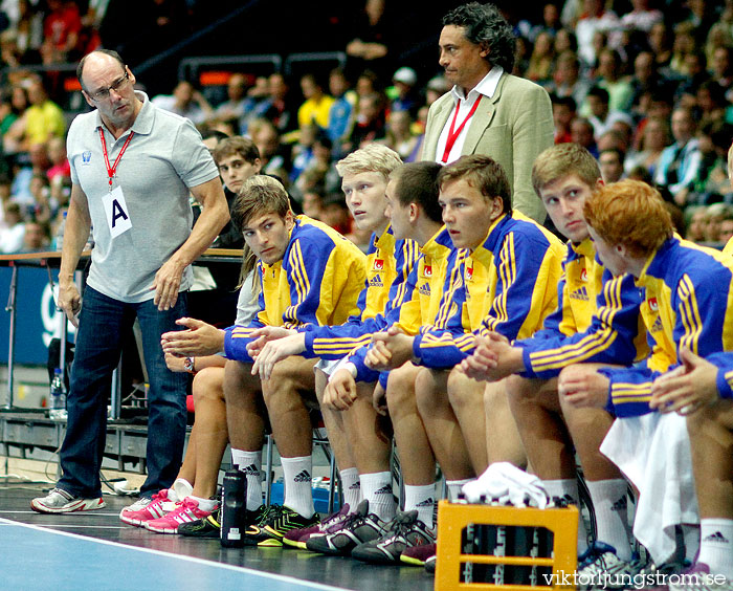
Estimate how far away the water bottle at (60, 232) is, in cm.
1447.7
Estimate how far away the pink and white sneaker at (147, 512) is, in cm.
957.0
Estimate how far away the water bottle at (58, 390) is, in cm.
1369.5
